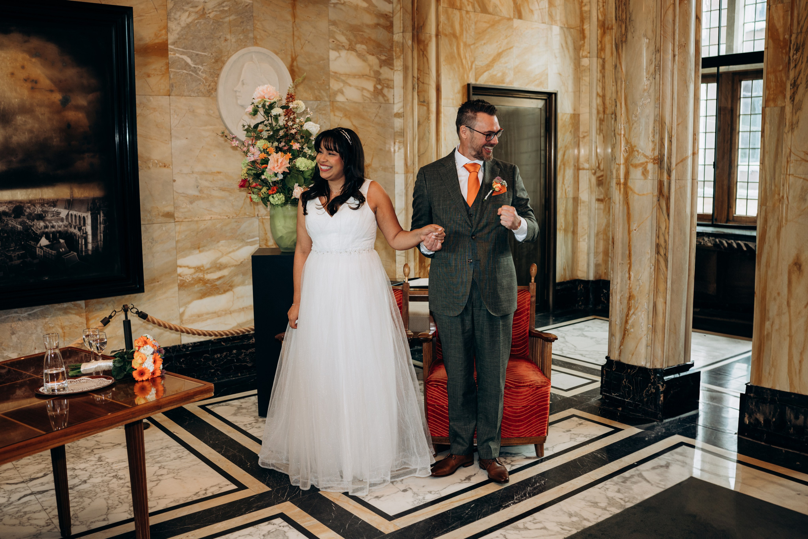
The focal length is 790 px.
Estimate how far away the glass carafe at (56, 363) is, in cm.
280.8
